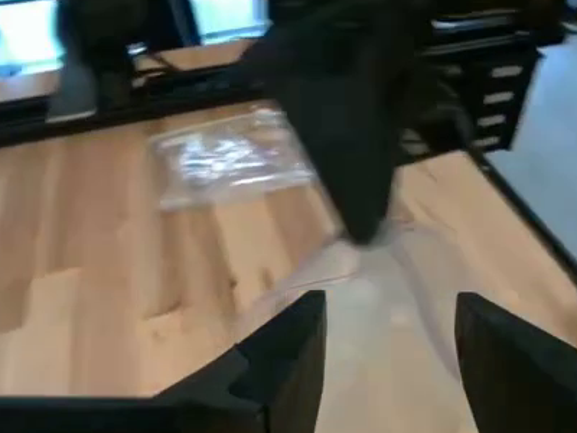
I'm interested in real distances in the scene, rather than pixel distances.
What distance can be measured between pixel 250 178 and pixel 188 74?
0.710 ft

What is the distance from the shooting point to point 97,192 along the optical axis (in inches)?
20.44

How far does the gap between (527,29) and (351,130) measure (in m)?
0.636

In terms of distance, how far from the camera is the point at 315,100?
0.168 metres

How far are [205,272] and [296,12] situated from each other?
0.987 feet

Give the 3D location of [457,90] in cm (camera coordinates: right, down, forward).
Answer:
(24.9, -18.5, 66.4)

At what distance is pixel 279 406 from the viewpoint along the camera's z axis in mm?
62

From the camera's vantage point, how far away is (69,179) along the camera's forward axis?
21.24 inches

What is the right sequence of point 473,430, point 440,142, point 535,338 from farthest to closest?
point 473,430 → point 440,142 → point 535,338

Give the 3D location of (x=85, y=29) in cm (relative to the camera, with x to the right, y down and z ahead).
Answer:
(-21.0, -19.6, 52.5)

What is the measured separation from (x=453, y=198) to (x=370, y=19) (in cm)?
34.3

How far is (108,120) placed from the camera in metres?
0.602

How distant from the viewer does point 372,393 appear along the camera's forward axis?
32.9 centimetres

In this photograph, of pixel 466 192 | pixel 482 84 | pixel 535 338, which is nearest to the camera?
pixel 535 338

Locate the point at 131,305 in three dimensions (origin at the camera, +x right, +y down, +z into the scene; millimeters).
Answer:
(-130, 75, 410)

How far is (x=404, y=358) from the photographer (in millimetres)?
344

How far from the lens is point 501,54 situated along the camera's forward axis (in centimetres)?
64.9

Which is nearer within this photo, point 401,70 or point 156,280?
point 401,70

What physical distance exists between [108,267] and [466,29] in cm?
57.2

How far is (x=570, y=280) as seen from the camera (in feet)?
1.229

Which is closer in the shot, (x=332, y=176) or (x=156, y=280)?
(x=332, y=176)

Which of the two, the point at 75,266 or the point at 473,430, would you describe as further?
the point at 75,266

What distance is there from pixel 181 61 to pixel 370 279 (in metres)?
0.459
